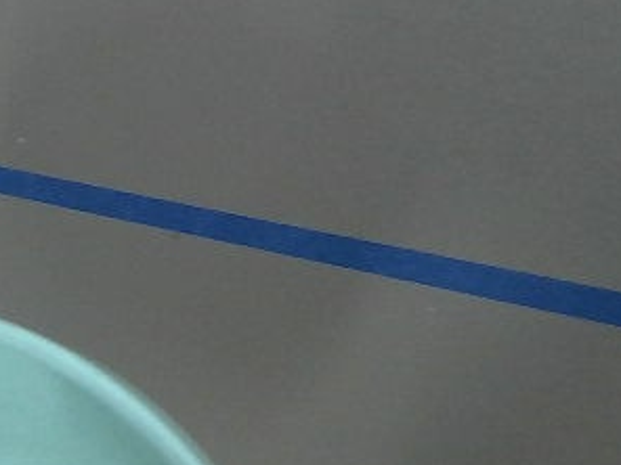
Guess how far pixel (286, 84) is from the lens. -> 32.3cm
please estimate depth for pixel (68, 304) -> 34.2cm
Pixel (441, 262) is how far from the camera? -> 30.7cm
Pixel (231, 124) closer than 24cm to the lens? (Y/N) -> N
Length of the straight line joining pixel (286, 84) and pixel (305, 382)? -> 9.8cm
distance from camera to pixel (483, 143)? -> 30.5cm
